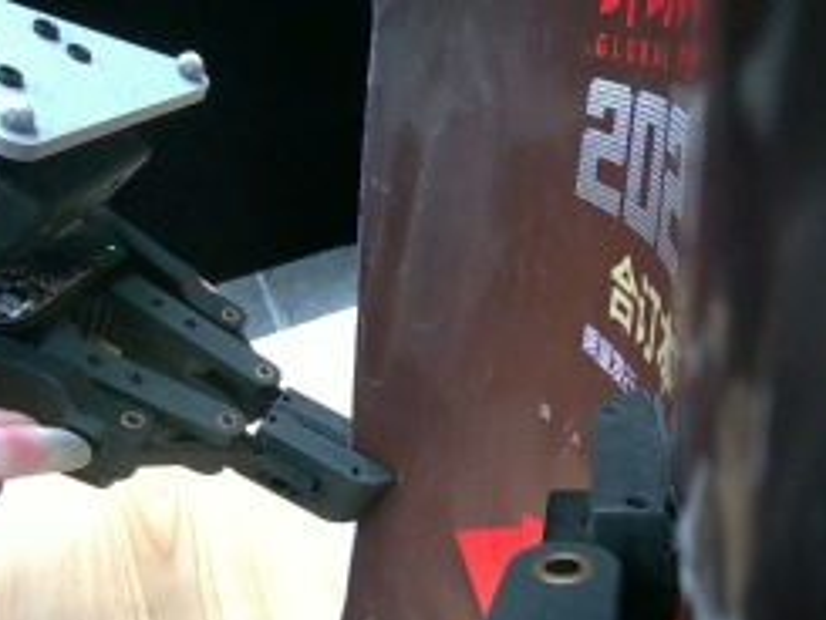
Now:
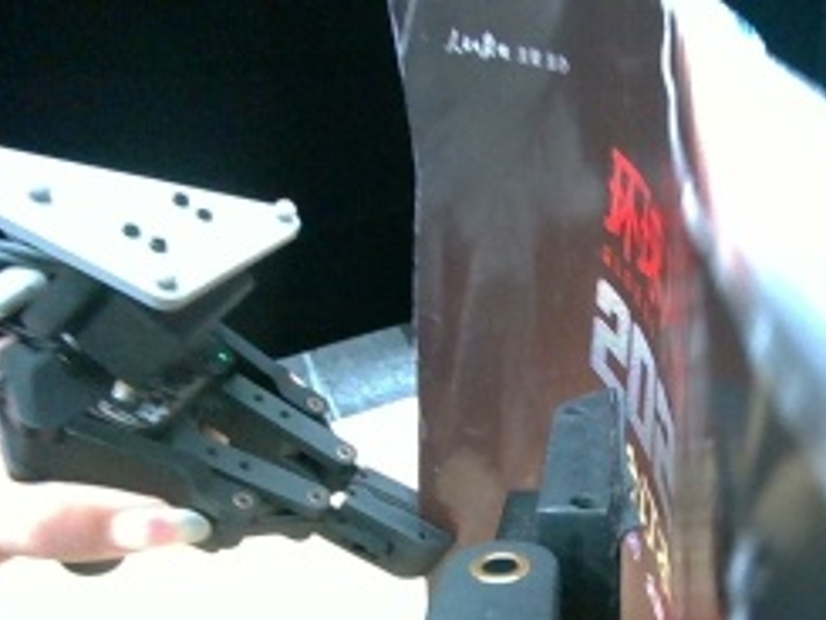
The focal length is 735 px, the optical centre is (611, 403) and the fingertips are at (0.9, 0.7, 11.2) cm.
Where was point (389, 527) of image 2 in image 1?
[316, 460]
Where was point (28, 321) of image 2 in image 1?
out of view
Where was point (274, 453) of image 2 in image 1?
[178, 369]
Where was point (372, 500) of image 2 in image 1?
[296, 428]
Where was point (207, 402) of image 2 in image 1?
[93, 304]
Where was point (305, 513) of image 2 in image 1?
[212, 440]
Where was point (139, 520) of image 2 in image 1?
out of view
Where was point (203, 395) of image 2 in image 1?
[88, 296]
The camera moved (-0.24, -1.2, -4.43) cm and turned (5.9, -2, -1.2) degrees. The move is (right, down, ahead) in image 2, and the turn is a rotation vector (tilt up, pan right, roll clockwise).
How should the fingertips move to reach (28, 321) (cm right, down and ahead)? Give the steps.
Match in image 1: out of view, so can't triangulate
Depth by eye ≈ 19.4 cm
Right of the camera ≈ -15.6 cm
Down from the camera ≈ -2.2 cm
From the fingertips = (right, down, depth) - fingertips = (-15.6, -2.2, 19.4) - (0.9, 0.7, 11.2) = (-16.5, -2.9, 8.2) cm
If I closed now, would that point be between the fingertips? no
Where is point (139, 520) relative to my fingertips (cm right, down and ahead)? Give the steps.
Match in image 1: out of view, so can't triangulate
Depth by eye ≈ 21.4 cm
Right of the camera ≈ -13.9 cm
Down from the camera ≈ 3.4 cm
From the fingertips = (right, down, depth) - fingertips = (-13.9, 3.4, 21.4) - (0.9, 0.7, 11.2) = (-14.8, 2.7, 10.2) cm
If I closed now, would that point be between the fingertips? no
